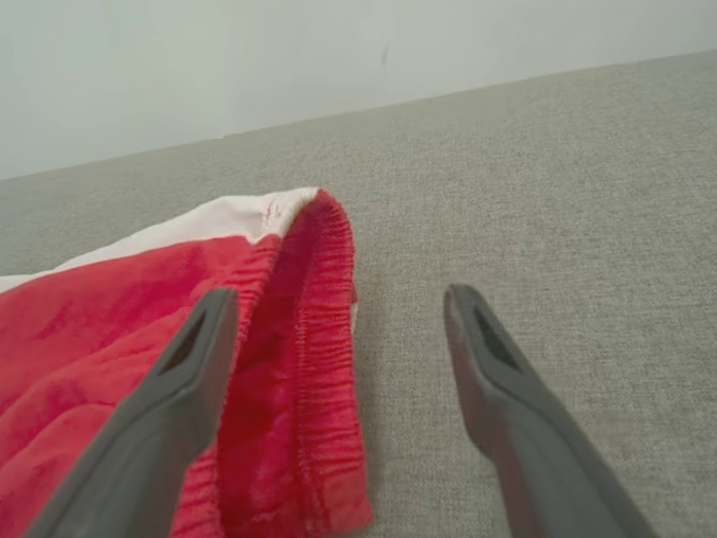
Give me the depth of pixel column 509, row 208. It's roughly 229 millimetres from the lens.
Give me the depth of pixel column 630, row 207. It's roughly 209 millimetres from the lens.
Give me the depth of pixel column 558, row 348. It's roughly 165 millimetres from the lens.
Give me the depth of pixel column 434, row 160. It's roughly 282 millimetres from the lens.
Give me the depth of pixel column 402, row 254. It's roughly 221 millimetres from the lens.
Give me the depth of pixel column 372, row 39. It's roughly 531 millimetres from the lens.
